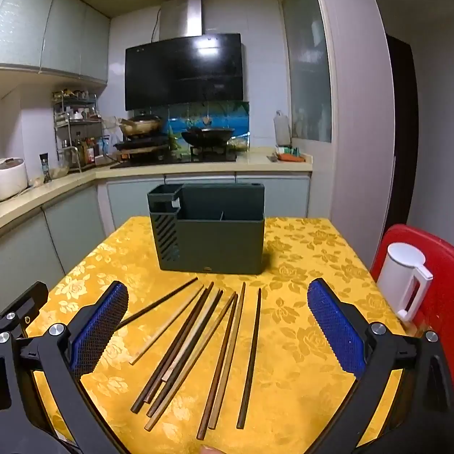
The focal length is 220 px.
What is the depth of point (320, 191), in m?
0.94
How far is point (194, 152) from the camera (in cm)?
135.6
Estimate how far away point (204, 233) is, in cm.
39.9
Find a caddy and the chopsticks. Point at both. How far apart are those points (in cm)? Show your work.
Caddy: pixel (209, 230), depth ≈ 39.4 cm
Chopsticks: pixel (199, 349), depth ≈ 26.5 cm
Gap in the image plane ≈ 15.7 cm
Depth gap = 39.4 - 26.5 = 12.9 cm
Straight-line distance = sqrt(gap in the image plane^2 + depth gap^2) = sqrt(15.7^2 + 12.9^2) = 20.3 cm
